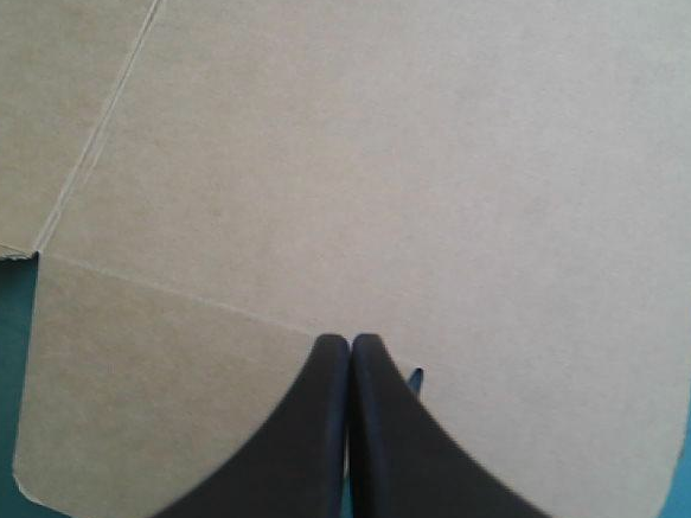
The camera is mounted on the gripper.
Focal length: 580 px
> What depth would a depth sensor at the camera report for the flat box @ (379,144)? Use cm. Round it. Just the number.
26
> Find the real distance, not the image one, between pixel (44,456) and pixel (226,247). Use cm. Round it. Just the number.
11
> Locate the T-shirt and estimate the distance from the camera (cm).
not in frame
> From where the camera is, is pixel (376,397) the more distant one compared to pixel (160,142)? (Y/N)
N
